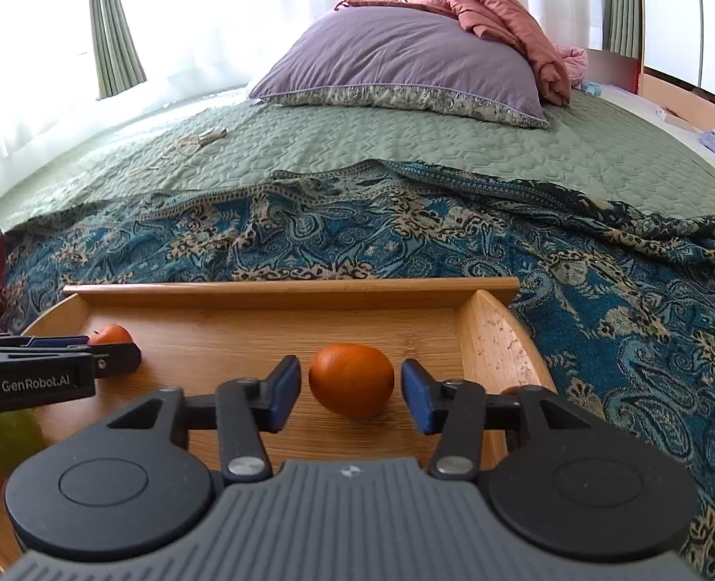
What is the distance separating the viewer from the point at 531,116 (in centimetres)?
53.1

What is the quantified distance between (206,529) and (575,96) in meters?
1.139

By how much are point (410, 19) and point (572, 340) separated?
789 mm

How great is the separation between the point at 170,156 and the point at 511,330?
686 millimetres

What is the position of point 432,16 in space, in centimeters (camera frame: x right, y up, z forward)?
(18.0, 64.1, 64.4)

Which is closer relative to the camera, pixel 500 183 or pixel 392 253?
pixel 392 253

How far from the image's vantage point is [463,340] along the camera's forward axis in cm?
20.3

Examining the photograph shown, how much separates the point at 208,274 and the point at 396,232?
0.160 meters

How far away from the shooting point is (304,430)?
6.70 inches

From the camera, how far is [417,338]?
0.209 meters

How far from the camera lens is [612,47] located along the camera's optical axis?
0.931 metres

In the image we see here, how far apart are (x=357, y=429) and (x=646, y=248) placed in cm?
29.2

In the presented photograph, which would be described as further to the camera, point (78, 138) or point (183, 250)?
point (78, 138)

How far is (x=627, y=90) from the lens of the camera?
1047mm

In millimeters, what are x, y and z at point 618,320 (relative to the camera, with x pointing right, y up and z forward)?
(180, -23, 197)

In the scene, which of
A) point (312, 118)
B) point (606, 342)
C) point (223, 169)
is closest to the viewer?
point (606, 342)

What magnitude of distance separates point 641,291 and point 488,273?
138 mm

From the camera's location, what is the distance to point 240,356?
0.682 ft

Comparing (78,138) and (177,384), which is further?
(78,138)

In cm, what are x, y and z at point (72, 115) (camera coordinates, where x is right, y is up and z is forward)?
(-121.1, 73.1, 101.3)

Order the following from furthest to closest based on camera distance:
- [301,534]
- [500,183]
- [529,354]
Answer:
[500,183], [529,354], [301,534]

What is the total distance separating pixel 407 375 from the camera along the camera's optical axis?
119 mm

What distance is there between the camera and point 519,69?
57.2 centimetres
